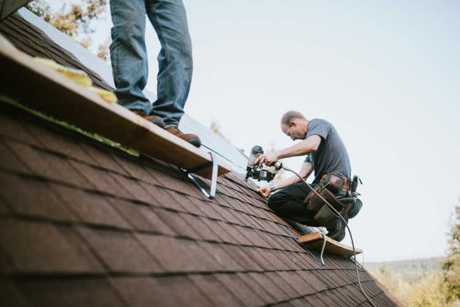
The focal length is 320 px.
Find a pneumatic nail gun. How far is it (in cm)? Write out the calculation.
Position in the image: (257, 171)
Endpoints: (249, 156), (272, 178)
Size in pixels = √((272 - 249)² + (178 - 156)²) = 32 px
Real size ≈ 30.3 cm
Depth = focal length × real size / size in pixels = 320 × 30.3 / 32 = 303.0 cm
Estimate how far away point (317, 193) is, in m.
2.894
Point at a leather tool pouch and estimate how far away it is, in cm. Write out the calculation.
Position in the image: (322, 207)
Endpoints: (315, 186), (333, 224)
Size in pixels = √((333 - 315)² + (224 - 186)²) = 42 px
Real size ≈ 38.1 cm
Depth = focal length × real size / size in pixels = 320 × 38.1 / 42 = 290.3 cm
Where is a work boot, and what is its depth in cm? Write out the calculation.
Position in the image: (185, 136)
Endpoints: (167, 128), (200, 143)
Size in pixels = √((200 - 167)² + (143 - 128)²) = 36 px
Real size ≈ 21.8 cm
Depth = focal length × real size / size in pixels = 320 × 21.8 / 36 = 193.8 cm
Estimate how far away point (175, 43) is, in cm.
202.2
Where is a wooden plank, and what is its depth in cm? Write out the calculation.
Position in the image: (329, 244)
Endpoints: (299, 237), (360, 253)
Size in pixels = √((360 - 299)² + (253 - 237)²) = 63 px
Real size ≈ 55.7 cm
Depth = focal length × real size / size in pixels = 320 × 55.7 / 63 = 282.9 cm
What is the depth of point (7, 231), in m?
0.972
